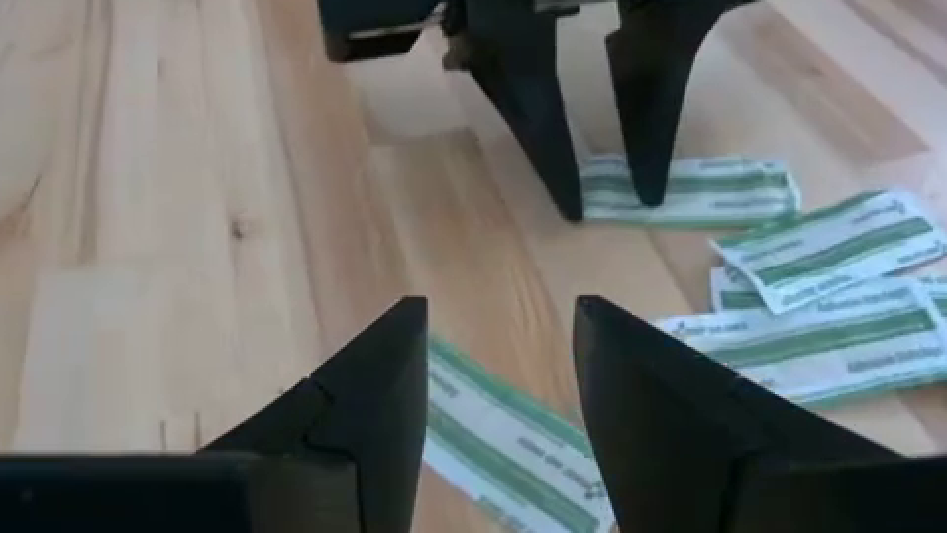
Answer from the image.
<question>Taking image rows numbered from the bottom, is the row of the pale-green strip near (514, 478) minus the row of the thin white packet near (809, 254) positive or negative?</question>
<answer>negative</answer>
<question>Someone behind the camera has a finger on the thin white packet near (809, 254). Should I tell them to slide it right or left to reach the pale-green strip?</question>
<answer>left</answer>
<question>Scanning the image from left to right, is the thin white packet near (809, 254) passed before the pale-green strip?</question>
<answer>no</answer>
